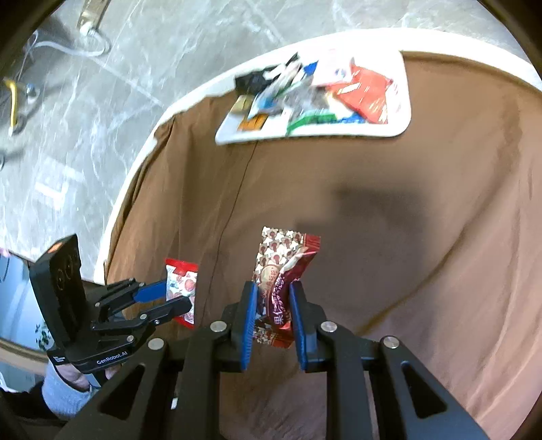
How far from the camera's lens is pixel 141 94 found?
43.8 centimetres

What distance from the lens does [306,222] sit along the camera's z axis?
0.19 metres

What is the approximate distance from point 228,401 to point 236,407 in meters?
0.01

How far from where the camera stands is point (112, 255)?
0.46 meters

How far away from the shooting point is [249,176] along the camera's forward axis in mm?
260

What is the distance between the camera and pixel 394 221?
0.15 metres

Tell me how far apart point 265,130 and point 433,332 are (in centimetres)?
26.4

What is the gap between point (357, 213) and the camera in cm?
16.9

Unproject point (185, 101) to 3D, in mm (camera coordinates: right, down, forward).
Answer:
(-248, -381, 468)

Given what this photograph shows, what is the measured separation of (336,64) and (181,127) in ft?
1.45

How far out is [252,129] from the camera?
0.896 ft

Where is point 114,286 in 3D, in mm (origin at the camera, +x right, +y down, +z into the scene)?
(-196, 66, 198)

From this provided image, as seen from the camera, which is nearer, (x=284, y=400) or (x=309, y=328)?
(x=309, y=328)

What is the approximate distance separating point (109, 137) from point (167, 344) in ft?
2.08

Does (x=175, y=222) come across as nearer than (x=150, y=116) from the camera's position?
Yes

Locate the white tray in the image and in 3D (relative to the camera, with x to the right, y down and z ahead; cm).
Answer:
(403, 112), at (12.3, -11.3, 13.9)

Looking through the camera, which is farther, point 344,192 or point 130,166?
point 130,166

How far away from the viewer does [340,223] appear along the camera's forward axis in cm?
17.5
